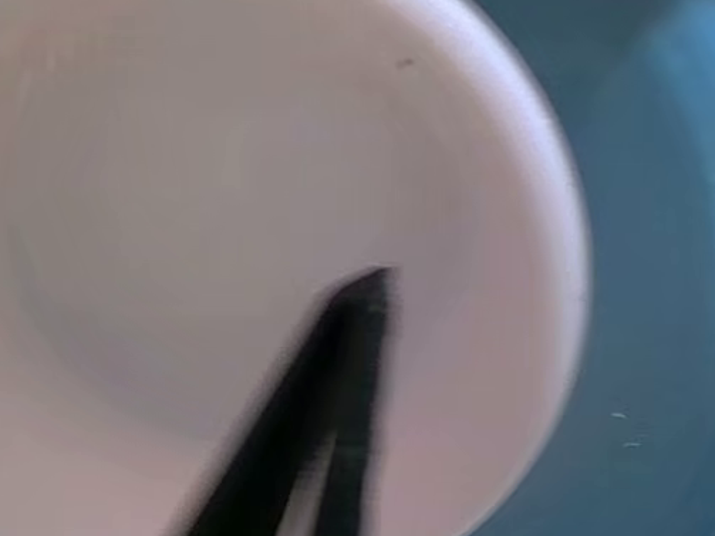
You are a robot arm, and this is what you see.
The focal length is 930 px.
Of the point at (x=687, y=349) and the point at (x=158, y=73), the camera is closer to the point at (x=158, y=73).
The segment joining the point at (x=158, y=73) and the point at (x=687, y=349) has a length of 4.9 in.
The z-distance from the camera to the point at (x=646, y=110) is 7.6 in.
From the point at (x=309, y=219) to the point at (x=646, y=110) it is 3.0 in.
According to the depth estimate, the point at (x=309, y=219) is 7.0 in from the camera.
